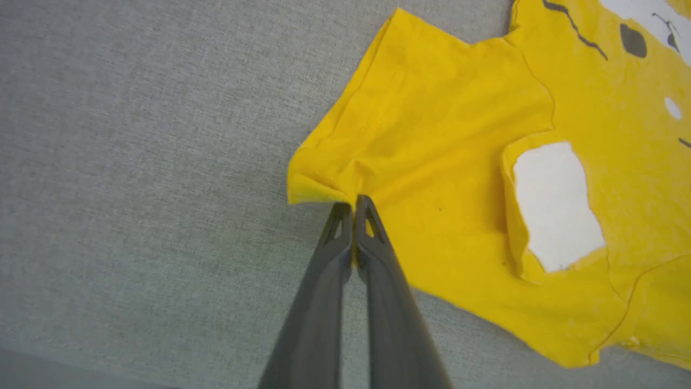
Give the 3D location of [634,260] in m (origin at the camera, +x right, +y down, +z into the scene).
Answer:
(0.205, 0.054, 0.175)

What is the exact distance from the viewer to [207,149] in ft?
0.421

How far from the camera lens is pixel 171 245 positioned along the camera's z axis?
12.4 cm

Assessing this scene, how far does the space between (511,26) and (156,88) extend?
0.208 m

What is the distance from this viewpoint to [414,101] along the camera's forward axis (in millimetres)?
142

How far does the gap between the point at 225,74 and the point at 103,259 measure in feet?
0.344

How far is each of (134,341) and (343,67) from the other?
0.171m

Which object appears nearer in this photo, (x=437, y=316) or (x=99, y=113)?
(x=99, y=113)

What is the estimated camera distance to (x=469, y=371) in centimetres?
15.8

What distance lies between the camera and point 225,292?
0.128m

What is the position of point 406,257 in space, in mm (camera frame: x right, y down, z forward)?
(33, 39, 141)

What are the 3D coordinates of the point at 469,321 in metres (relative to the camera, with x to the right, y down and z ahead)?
(0.076, 0.084, 0.158)

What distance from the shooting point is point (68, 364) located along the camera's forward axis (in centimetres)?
11.1

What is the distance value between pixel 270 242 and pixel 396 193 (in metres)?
0.070

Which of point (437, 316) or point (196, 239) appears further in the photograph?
point (437, 316)

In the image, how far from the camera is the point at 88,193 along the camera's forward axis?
117 millimetres

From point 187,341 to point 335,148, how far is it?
0.385ft

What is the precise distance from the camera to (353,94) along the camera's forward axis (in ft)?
0.455

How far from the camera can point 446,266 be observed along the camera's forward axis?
145 mm

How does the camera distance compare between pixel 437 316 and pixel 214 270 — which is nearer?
pixel 214 270
